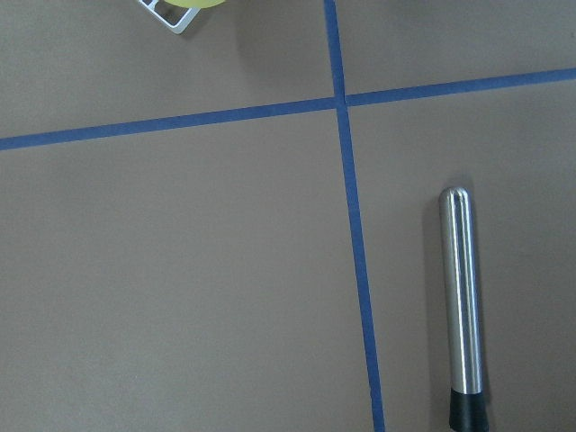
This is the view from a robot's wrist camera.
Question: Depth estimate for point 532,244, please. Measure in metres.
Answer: 0.366 metres

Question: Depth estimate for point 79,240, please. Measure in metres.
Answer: 0.359 metres

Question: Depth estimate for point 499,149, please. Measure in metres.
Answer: 0.360 metres

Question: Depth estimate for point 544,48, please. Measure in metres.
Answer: 0.357 metres

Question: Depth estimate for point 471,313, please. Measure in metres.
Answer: 0.349 metres

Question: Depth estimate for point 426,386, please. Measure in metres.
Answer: 0.371 metres

